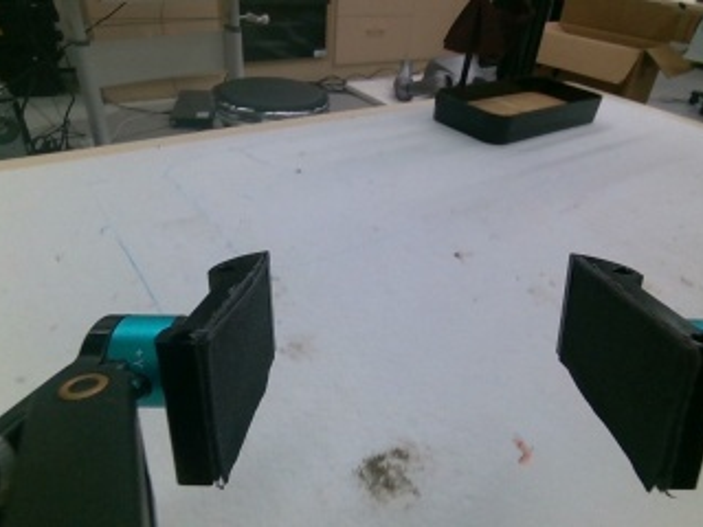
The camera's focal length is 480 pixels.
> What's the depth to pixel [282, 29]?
272.9 cm
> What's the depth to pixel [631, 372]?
7.7 cm
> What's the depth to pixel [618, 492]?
17.3 cm
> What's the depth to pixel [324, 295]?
25.8 cm
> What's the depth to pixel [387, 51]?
316.8 cm
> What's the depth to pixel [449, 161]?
43.1 cm
